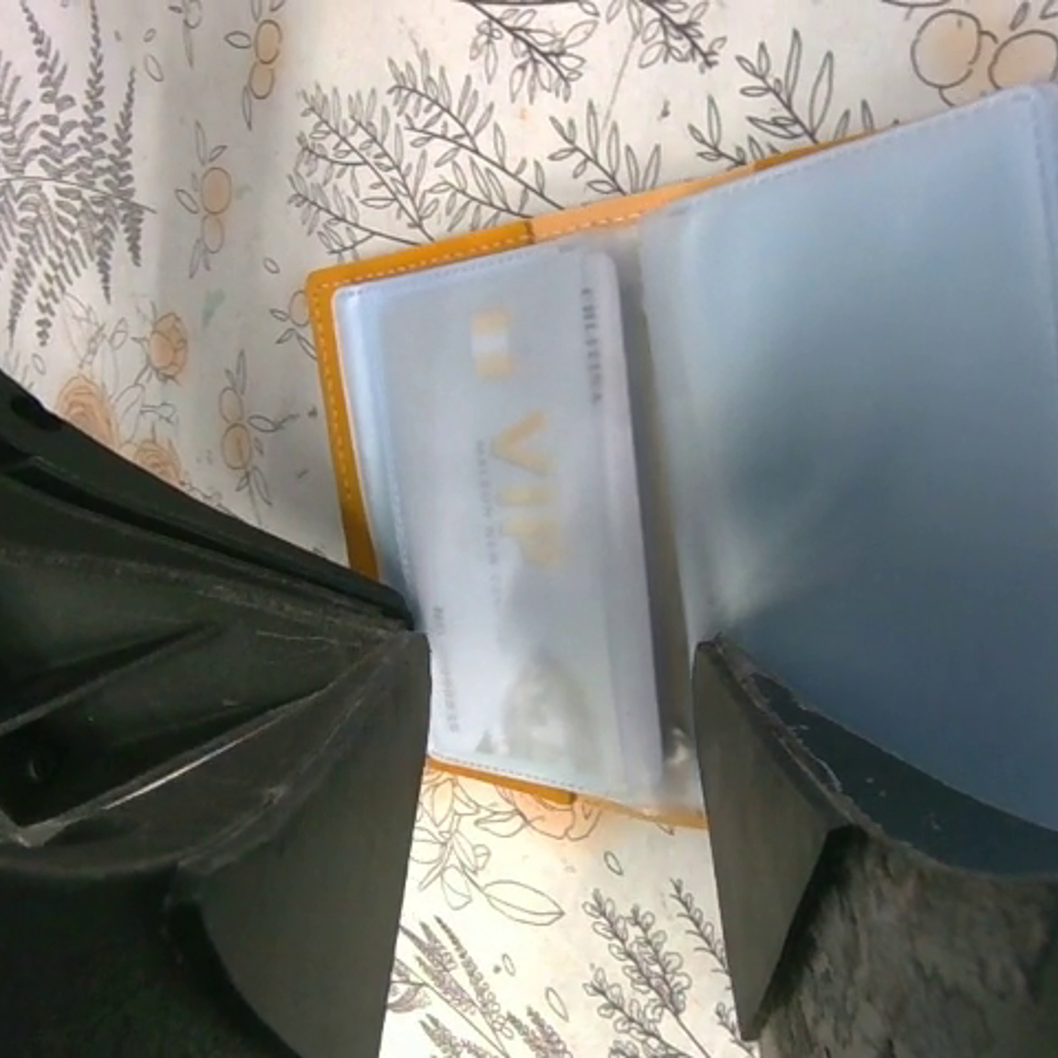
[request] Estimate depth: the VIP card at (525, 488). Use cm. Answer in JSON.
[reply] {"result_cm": 16.4}
